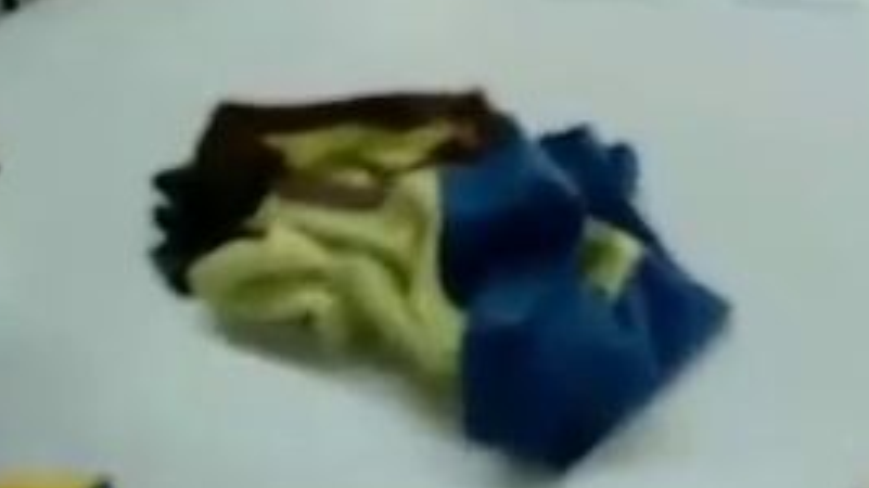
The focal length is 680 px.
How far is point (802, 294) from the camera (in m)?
0.255
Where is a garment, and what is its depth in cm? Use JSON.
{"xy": [437, 248], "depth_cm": 25.3}
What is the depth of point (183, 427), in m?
0.256
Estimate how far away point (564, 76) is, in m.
0.466
